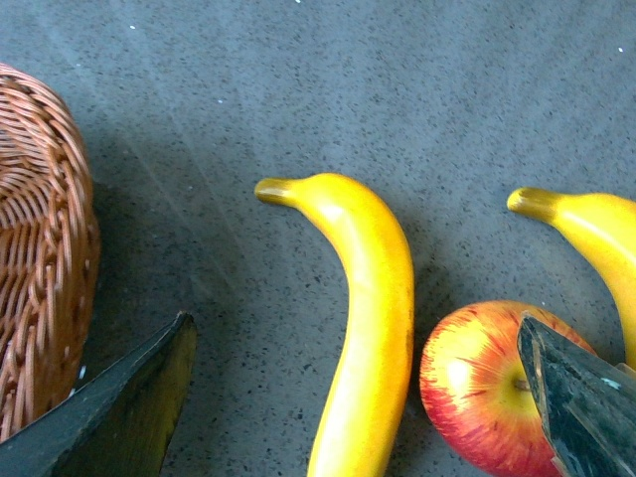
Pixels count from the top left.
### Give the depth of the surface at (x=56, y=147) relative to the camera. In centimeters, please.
19 centimeters

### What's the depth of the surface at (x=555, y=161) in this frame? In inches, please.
10 inches

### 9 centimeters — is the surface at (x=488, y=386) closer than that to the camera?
no

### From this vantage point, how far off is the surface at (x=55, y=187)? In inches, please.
7 inches

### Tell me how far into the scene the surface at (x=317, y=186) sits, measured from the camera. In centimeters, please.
23 centimeters

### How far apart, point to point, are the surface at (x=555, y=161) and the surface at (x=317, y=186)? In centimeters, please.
17 centimeters

